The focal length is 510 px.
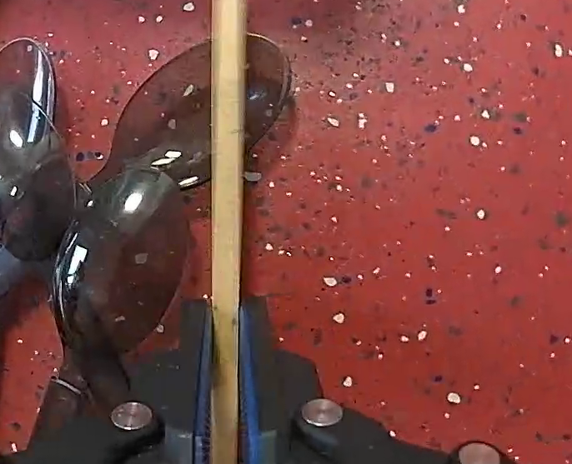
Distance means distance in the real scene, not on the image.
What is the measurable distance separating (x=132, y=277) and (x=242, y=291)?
0.028 m

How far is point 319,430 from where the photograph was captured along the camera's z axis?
78 mm

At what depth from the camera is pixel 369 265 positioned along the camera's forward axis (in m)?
0.130

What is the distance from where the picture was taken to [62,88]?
13.9cm

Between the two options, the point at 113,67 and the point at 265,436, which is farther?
the point at 113,67

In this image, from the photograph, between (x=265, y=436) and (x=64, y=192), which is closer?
(x=265, y=436)

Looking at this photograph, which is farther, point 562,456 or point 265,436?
point 562,456

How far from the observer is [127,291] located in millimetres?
121

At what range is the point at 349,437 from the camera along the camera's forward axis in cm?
7.7

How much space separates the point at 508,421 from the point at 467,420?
12mm

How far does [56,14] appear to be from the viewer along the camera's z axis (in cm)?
14.1

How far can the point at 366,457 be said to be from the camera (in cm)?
7.2

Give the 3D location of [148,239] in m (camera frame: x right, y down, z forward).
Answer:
(-0.033, 0.002, 0.121)

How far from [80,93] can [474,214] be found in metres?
0.116

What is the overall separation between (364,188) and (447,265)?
2.9 centimetres

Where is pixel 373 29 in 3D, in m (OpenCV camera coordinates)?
(0.025, -0.054, 0.132)

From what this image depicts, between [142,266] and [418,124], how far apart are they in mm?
79

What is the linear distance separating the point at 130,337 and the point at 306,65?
85 mm

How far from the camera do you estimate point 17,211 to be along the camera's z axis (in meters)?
0.124

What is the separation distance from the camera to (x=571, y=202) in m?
0.125

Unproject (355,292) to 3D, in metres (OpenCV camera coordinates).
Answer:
(0.018, 0.015, 0.130)
